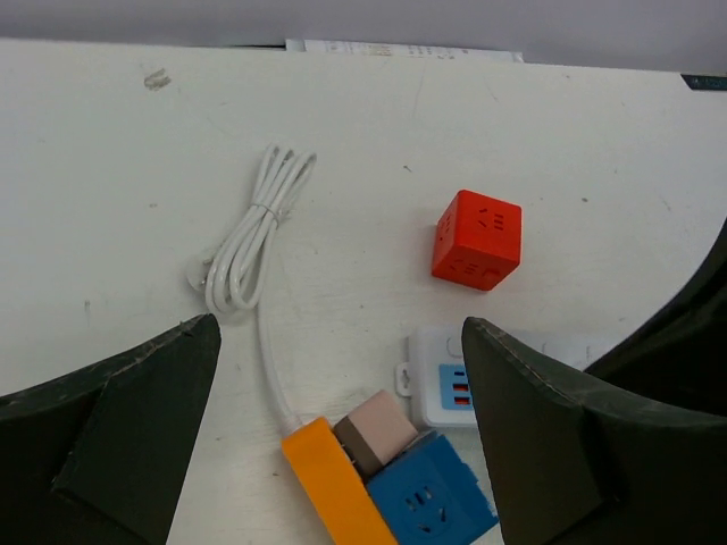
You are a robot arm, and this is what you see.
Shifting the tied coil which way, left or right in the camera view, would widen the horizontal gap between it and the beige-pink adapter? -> Left.
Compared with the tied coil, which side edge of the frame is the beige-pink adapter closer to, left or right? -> Right.
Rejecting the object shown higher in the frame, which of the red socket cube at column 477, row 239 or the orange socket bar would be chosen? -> The orange socket bar.
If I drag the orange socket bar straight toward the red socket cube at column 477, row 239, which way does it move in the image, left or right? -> Right.
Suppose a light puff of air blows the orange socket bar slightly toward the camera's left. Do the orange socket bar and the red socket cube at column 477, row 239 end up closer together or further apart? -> Further apart.
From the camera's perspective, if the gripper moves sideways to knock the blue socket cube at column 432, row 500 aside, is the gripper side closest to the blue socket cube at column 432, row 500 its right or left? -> Right.
